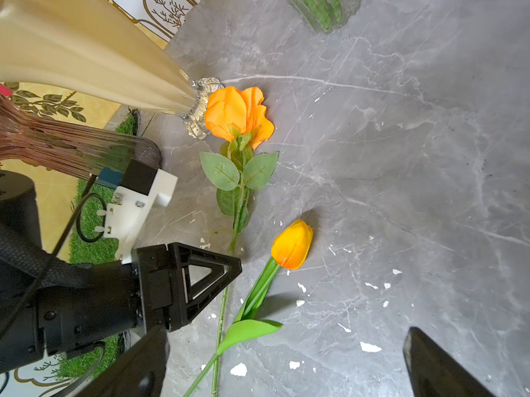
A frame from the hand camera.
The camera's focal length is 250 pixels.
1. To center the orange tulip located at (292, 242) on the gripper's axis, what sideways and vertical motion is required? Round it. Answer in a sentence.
In the gripper's frame, pointing the fingers straight at the orange tulip located at (292, 242) calls for a shift of 1 cm to the right and 5 cm down.
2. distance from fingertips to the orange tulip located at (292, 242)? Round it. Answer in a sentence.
The distance from the fingertips to the orange tulip located at (292, 242) is 13 cm.
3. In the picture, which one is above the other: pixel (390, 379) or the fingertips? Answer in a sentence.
The fingertips appear above pixel (390, 379) in the picture.
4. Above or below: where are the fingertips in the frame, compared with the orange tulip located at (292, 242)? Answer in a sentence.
The fingertips appear below the orange tulip located at (292, 242) in the frame.
